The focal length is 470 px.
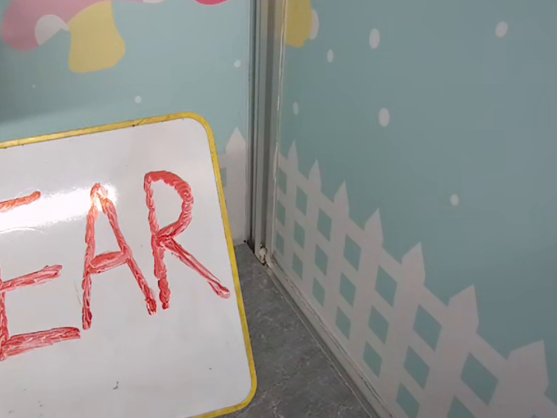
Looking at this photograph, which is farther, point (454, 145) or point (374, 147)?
point (374, 147)

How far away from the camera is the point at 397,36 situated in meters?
0.456

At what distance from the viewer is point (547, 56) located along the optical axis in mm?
343

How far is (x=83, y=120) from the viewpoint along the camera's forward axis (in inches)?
23.37

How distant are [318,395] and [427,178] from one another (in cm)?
23.1

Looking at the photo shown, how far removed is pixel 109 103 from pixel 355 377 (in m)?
0.449

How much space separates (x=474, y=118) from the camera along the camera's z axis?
1.304 feet

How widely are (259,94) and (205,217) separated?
25.7 cm

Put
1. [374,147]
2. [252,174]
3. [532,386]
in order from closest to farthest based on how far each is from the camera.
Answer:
[532,386] → [374,147] → [252,174]

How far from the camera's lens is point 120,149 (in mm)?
439

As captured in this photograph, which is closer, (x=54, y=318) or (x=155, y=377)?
(x=54, y=318)

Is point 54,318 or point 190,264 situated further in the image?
point 190,264

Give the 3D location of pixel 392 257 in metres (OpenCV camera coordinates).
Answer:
(0.106, 0.048, 0.508)

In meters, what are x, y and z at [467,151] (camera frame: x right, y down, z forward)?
(0.133, -0.037, 0.406)

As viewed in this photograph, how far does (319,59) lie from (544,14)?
10.31 inches

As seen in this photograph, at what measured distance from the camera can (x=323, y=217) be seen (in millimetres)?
622

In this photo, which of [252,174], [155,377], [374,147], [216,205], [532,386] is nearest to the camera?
[532,386]

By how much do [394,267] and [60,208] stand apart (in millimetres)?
333

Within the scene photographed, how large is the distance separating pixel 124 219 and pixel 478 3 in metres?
0.311

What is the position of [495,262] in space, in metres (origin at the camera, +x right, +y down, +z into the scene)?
(0.153, 0.040, 0.398)

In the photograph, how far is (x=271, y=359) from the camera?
549 mm

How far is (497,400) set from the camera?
417 mm

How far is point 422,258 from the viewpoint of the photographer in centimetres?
46.8
